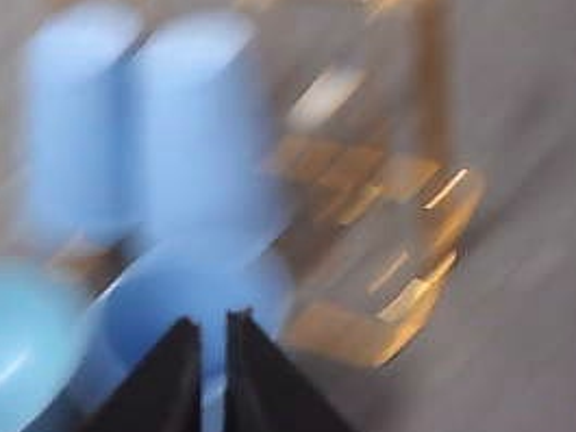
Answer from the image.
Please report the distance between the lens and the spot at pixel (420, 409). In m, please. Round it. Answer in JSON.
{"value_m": 0.49}
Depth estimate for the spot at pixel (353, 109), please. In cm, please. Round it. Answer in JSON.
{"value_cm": 68}
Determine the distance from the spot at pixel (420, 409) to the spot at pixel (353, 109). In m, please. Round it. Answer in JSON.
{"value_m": 0.25}
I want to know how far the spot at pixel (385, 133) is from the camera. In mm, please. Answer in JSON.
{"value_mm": 653}
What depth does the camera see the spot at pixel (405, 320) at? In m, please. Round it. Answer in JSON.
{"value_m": 0.53}
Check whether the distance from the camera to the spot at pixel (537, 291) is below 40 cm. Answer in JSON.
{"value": false}
